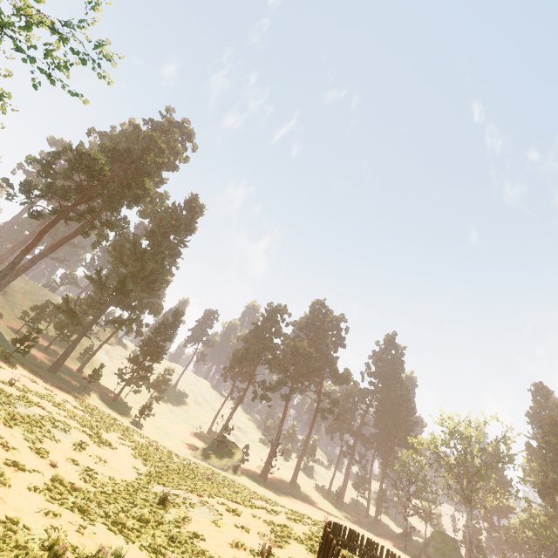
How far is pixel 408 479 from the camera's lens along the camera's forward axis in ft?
193

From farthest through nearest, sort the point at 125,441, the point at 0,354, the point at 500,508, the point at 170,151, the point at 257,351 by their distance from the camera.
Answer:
the point at 500,508 > the point at 257,351 > the point at 170,151 > the point at 0,354 > the point at 125,441

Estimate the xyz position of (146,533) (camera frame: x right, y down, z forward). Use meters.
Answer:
(-4.64, 8.87, 9.73)

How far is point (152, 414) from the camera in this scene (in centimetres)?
5462

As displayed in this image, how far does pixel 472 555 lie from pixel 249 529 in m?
52.0

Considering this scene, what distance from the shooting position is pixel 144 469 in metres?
17.5

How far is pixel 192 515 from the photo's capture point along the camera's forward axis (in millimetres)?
12539

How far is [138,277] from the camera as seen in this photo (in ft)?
128

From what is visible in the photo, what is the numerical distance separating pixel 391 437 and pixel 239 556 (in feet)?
228

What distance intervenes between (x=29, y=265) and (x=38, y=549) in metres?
41.6

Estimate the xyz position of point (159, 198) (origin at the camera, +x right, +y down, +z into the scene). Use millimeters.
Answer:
(-18142, -12294, 42531)

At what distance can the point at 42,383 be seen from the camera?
993 inches

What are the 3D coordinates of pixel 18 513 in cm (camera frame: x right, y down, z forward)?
(-656, 592, 703)

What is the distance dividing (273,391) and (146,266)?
101 feet

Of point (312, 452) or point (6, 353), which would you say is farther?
point (312, 452)

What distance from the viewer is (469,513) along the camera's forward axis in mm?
45000

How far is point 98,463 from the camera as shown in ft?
48.5

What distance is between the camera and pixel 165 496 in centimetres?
1324

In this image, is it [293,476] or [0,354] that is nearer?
[0,354]

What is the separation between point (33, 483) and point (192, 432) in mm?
54914

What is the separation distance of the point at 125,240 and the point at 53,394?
2697cm

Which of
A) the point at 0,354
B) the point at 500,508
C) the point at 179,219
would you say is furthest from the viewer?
the point at 500,508

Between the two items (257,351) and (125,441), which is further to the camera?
(257,351)
